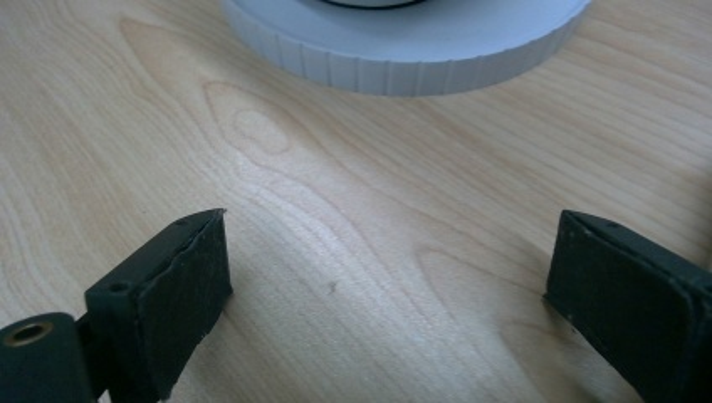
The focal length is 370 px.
- the spot at 160,198 range from camera: 11 cm
- viewer distance to the spot at 195,225: 8 cm
- the spot at 345,143 z distance from camera: 12 cm
- nearer to lens (the spot at 262,383 / the spot at 647,210): The spot at 262,383
- the spot at 412,32 z distance from camera: 13 cm
